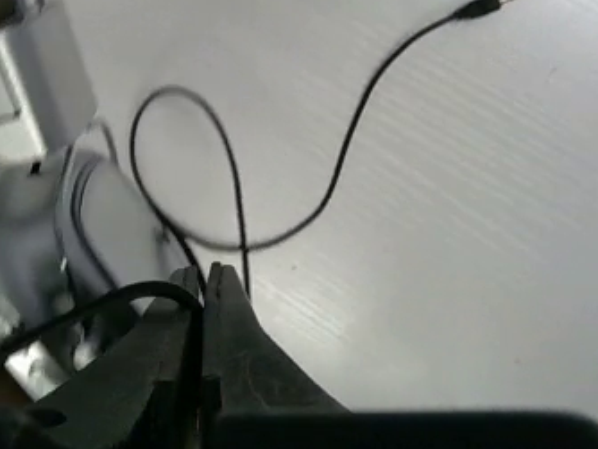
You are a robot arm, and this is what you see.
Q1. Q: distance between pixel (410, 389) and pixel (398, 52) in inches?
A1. approximately 6.8 inches

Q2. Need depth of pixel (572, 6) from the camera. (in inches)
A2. approximately 12.8 inches

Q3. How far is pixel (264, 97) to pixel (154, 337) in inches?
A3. approximately 10.0 inches

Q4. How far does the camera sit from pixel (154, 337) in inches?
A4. approximately 3.9 inches

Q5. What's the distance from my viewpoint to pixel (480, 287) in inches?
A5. approximately 14.3 inches

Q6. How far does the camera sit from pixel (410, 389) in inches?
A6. approximately 15.0 inches

